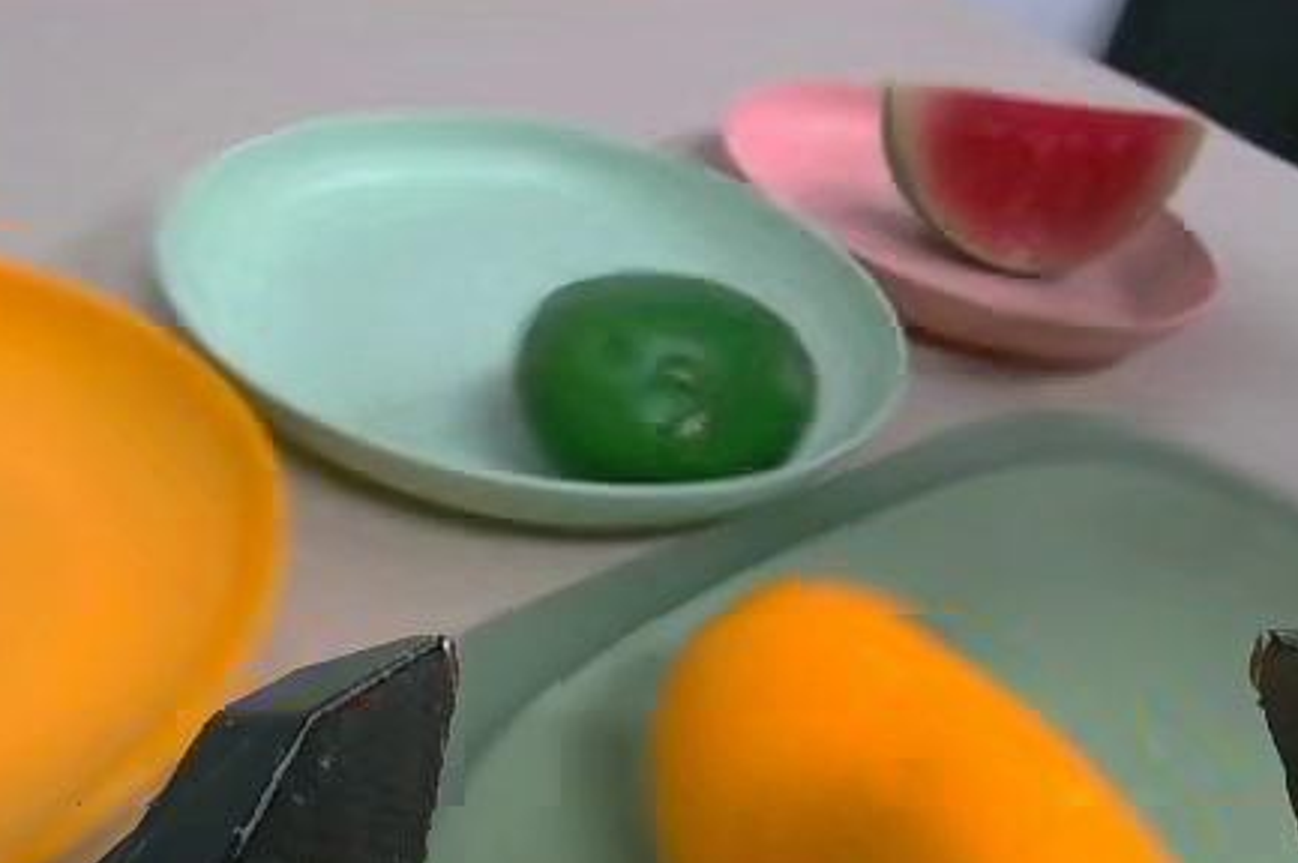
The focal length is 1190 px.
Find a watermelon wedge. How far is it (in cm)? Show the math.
Position in the image: (1029, 184)
Edges: (893, 171), (1164, 202)
Size in the image = √((1164 − 893)² + (202 − 171)²) = 273 px
Actual size ≈ 9.3 cm
Depth = focal length × actual size ÷ size in the image = 1190 × 9.3 ÷ 273 = 40.5 cm
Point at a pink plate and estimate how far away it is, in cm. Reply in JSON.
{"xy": [1035, 328], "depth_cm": 37.4}
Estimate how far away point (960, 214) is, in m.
0.390
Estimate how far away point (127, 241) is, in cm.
30.7
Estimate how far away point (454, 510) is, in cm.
25.7
